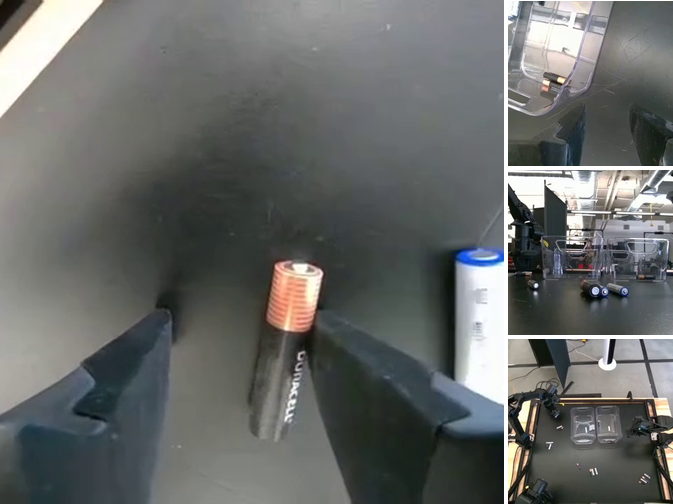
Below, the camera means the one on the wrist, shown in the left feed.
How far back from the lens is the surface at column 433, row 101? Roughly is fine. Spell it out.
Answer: Eighty-nine millimetres.
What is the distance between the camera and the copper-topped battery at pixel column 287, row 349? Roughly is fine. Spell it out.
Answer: One hundred three millimetres.
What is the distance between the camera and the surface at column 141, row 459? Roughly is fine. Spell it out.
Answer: Seventy-four millimetres.
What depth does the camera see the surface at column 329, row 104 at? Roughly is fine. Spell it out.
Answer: Eighty-eight millimetres.
